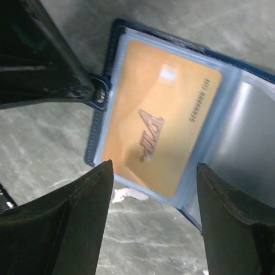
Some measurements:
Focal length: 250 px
how much left or right till im lined up with the navy card holder at (113, 34)
=> 1.0 inches to the left
Looking at this photo, what's the depth of the navy card holder at (113, 34)?
=> 5.9 inches
How far is the orange credit card at (159, 127) from where the fingertips are?
=> 1.0 inches
